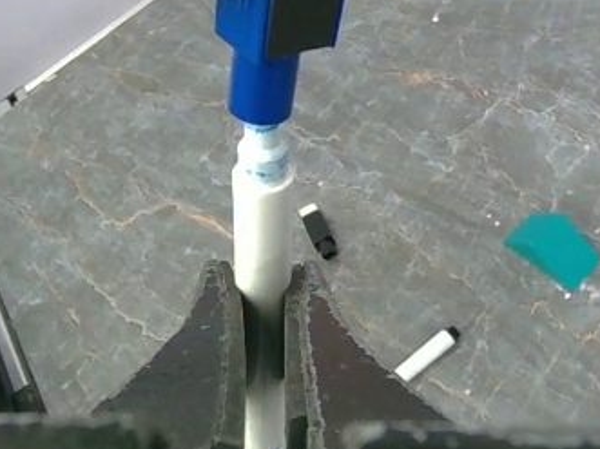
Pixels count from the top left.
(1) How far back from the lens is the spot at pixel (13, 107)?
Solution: 27.1 inches
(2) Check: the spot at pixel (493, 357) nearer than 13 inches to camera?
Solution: No
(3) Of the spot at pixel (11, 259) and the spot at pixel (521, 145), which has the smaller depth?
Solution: The spot at pixel (521, 145)
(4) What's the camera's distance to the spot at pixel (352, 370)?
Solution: 3.7 inches
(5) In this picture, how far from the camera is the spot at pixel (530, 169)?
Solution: 18.7 inches
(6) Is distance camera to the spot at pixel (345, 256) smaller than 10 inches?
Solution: No
